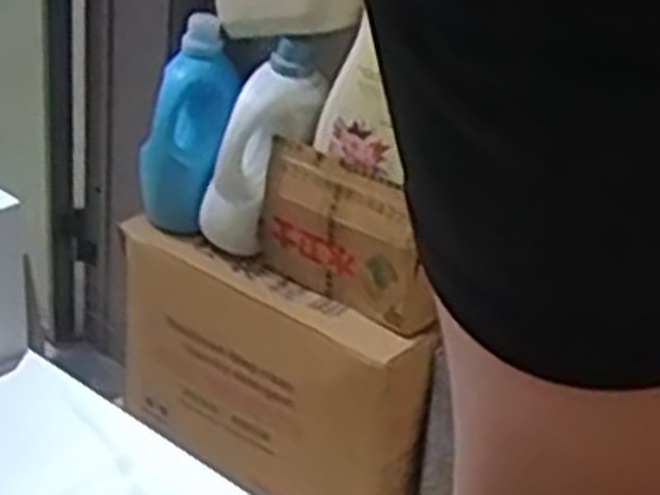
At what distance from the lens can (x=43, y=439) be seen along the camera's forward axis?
597 mm

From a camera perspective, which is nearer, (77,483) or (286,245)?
(77,483)

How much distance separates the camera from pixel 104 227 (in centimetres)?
196.9

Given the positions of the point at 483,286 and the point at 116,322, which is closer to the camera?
the point at 483,286

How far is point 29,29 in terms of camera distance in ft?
7.636

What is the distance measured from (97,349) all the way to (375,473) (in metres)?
0.675

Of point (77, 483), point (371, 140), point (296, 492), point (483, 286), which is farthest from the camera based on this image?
point (296, 492)

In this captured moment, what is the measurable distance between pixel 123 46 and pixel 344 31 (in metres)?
0.583

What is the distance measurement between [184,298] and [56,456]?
1015mm

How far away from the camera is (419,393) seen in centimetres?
143.3

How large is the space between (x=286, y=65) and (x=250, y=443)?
0.530m

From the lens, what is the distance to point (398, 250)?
1375 millimetres

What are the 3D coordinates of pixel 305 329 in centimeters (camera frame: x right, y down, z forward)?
(-3.3, 11.0, 150.7)

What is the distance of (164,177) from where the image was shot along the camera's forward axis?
161.8 centimetres

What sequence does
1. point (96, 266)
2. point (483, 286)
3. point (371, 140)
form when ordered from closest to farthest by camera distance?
point (483, 286)
point (371, 140)
point (96, 266)

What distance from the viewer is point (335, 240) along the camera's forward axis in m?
1.475

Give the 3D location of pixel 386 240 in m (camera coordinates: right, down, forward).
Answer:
(0.071, -0.009, 1.402)

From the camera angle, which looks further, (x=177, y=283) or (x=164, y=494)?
(x=177, y=283)

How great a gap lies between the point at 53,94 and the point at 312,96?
61.6 centimetres

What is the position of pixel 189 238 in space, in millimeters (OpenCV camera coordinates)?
(-204, -12, 1635)

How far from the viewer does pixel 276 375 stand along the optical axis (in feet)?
4.978

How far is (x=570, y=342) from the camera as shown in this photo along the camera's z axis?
27.4 cm

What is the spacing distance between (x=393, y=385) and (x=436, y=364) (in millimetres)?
86
